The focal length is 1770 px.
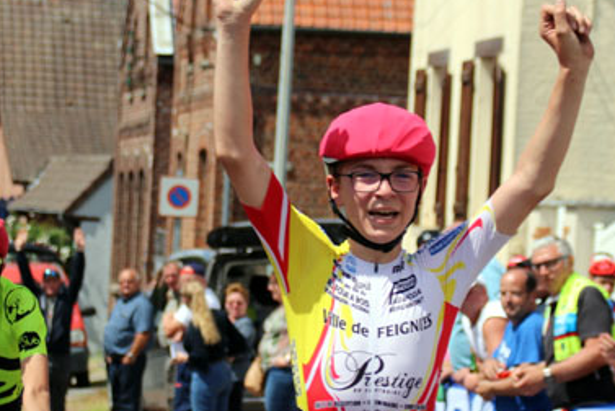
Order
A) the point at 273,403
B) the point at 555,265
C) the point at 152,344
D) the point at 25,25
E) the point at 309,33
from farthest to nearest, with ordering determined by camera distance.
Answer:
the point at 25,25 > the point at 309,33 > the point at 152,344 > the point at 273,403 > the point at 555,265

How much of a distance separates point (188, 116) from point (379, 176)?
119 feet

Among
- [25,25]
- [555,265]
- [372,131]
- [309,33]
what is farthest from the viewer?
[25,25]

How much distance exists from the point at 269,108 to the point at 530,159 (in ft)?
102

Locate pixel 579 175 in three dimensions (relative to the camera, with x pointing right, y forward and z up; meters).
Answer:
(3.45, 22.51, 0.38)

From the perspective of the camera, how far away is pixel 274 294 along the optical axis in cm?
1585

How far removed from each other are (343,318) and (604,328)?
5815mm

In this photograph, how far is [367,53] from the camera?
35105 mm

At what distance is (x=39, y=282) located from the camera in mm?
20748

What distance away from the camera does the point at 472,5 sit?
2585 cm

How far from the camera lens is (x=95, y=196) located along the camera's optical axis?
162 feet

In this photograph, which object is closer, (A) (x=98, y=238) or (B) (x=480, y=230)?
(B) (x=480, y=230)

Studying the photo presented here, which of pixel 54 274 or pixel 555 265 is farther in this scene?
pixel 54 274

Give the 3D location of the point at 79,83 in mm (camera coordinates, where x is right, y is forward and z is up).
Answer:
(-7626, 59039, 4057)

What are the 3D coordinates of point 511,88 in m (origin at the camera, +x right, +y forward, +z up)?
(2.65, 23.13, 1.51)

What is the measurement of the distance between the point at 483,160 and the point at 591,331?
50.1 ft

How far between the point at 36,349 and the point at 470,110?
1982 cm

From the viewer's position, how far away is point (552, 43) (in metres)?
4.53

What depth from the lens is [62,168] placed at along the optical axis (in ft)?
173

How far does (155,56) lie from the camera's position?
142 feet

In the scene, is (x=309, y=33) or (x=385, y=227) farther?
(x=309, y=33)

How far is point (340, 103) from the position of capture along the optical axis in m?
34.9

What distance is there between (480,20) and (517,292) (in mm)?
15388
